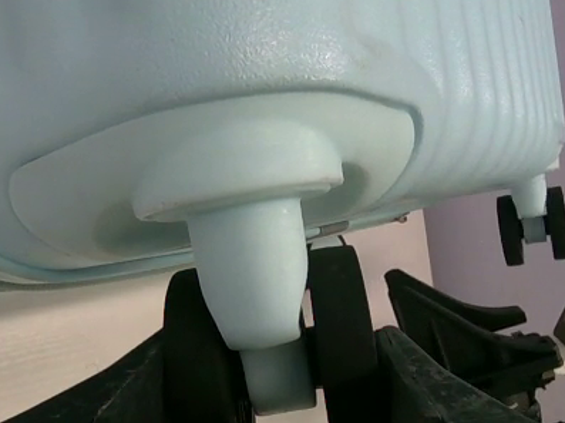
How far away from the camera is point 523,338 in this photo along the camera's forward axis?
15.26 inches

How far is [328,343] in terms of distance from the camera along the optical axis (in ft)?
0.382

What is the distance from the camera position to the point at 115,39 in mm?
90

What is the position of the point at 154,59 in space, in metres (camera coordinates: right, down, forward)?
(-0.020, -0.023, 0.090)

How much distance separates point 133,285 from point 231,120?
0.293 metres

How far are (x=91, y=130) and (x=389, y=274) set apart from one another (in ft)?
1.252

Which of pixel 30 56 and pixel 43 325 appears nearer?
pixel 30 56

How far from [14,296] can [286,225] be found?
24.7 cm

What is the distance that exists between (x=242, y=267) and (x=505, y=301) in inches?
30.04

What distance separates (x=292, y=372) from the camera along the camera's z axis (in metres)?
0.119

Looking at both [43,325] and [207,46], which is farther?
[43,325]

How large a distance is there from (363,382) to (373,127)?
54 millimetres

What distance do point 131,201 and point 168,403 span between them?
1.72 inches

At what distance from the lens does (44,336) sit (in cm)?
31.3

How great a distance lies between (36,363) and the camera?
306 millimetres

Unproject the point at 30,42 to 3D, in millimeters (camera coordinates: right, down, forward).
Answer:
(-39, -26, 91)

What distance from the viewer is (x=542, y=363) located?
0.370 meters

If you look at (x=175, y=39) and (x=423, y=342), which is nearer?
(x=175, y=39)

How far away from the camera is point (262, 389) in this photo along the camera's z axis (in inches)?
4.68

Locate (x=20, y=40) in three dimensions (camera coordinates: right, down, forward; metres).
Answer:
(-0.041, -0.027, 0.092)

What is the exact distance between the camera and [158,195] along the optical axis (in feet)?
0.322

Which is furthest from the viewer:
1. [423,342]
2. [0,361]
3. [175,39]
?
[423,342]

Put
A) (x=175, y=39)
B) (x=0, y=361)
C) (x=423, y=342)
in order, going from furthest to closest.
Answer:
(x=423, y=342) > (x=0, y=361) > (x=175, y=39)
